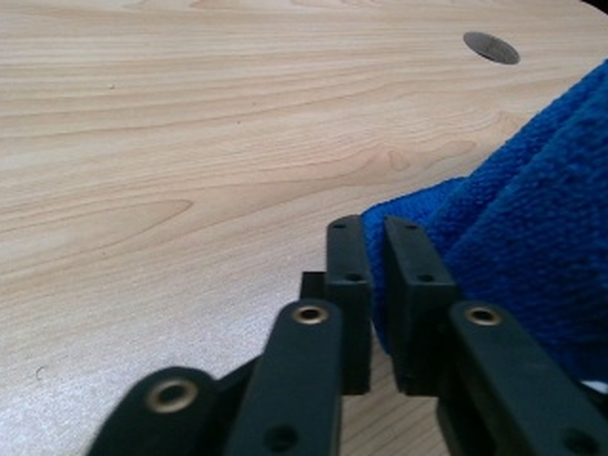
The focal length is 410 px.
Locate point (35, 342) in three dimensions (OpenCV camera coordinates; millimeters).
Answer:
(-78, 34, 125)

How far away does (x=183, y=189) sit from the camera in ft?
0.564

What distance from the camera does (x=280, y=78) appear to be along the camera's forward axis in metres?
0.235

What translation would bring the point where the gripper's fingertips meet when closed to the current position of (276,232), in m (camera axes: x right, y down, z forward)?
(-0.028, -0.006, 0.054)

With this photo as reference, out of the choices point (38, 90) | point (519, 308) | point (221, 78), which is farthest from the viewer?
point (221, 78)

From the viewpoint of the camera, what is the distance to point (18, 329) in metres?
0.127

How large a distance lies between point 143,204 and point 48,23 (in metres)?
0.138

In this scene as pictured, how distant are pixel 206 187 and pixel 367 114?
105 mm

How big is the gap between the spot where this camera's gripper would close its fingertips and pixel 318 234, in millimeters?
58

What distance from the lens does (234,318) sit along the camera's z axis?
14.1cm

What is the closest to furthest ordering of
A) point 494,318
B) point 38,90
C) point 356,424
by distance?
point 494,318 → point 356,424 → point 38,90

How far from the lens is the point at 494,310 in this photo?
0.223 ft

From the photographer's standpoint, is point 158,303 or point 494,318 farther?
point 158,303

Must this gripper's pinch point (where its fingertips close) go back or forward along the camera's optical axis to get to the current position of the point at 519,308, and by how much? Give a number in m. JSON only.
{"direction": "back", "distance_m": 0.022}

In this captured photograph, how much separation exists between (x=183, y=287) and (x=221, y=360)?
0.095 feet

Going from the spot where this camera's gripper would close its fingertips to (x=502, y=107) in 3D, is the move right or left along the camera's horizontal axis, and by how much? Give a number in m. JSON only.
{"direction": "right", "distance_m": 0.116}

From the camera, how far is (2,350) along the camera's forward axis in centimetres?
12.2

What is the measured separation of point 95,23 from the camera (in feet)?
0.767

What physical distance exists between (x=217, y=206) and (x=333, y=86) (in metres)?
0.116

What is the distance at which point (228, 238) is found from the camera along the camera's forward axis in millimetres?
161

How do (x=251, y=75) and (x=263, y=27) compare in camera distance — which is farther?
(x=263, y=27)

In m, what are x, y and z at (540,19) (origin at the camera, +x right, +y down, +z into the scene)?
(0.235, -0.207, 0.393)

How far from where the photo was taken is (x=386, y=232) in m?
0.098

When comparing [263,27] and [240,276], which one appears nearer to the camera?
[240,276]

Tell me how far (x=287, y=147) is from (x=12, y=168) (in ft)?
0.363

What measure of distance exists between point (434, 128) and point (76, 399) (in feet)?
0.688

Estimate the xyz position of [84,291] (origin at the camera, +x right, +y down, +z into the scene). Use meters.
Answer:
(-0.071, 0.021, 0.137)
